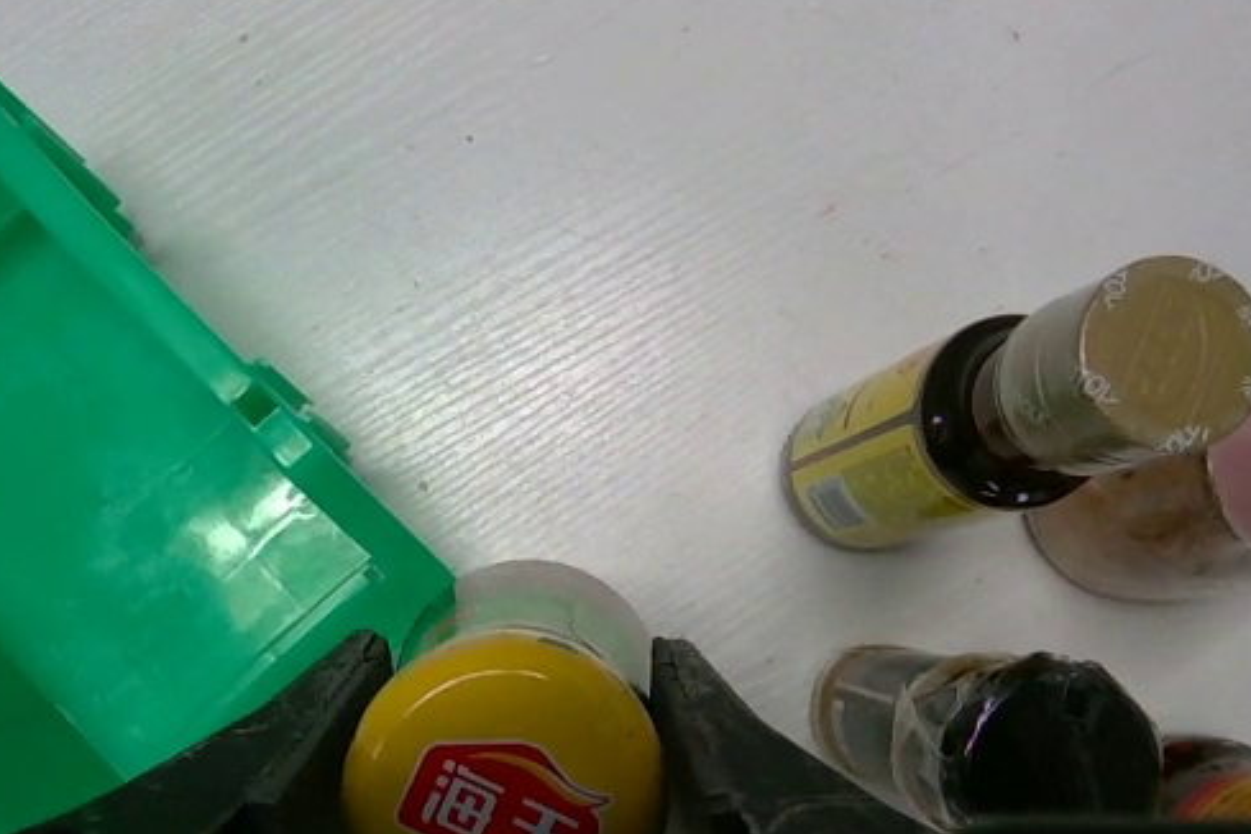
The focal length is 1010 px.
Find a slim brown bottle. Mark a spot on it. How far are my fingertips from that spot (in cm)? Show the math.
Where the fingertips would meet: pixel (522, 660), depth ~ 14.9 cm
Slim brown bottle: pixel (1137, 369), depth ~ 13.8 cm
Ahead = object depth - fingertip depth = 13.8 - 14.9 = -1.1 cm
Right of the fingertips ~ 8.6 cm
Down from the fingertips ~ -4.1 cm
Straight-line distance = sqrt(ahead**2 + right**2 + down**2) = sqrt((-1.1)**2 + 8.6**2 + (-4.1)**2) = 9.6 cm
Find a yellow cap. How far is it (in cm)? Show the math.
Pixel: (502, 794)
Opposite edges: (344, 795), (663, 795)
Span in pixels = 663 - 344 = 319 px
Physical span ~ 3.2 cm
Distance from the camera = focal length * physical span / span in pixels = 1010 * 3.2 / 319 = 10.1 cm
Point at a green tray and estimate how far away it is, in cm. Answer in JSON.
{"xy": [62, 535], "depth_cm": 28.5}
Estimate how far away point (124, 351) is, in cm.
28.7
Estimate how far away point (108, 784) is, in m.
0.274
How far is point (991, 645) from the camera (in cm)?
28.8
